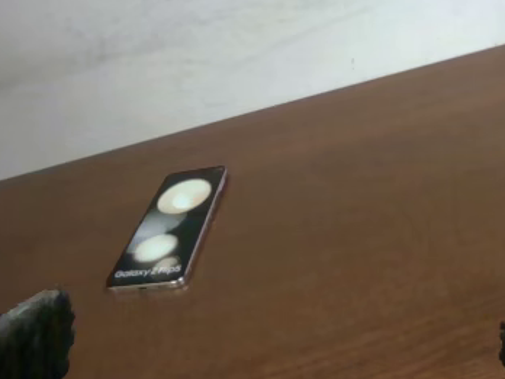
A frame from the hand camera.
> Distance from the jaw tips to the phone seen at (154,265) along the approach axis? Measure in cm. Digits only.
24.4
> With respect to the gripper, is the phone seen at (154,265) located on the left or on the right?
left
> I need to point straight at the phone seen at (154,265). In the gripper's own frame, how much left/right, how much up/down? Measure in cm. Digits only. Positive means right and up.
[-12.0, -18.2]
